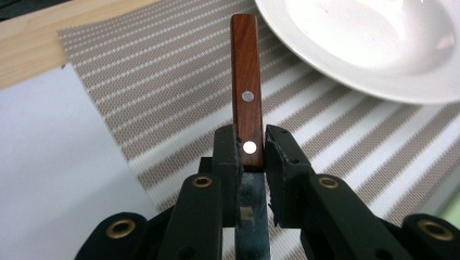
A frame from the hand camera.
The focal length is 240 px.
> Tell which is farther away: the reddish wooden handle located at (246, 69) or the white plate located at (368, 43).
The white plate
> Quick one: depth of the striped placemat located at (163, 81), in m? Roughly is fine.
Approximately 0.18 metres
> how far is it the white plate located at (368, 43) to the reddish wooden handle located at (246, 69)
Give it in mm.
Approximately 164 millimetres
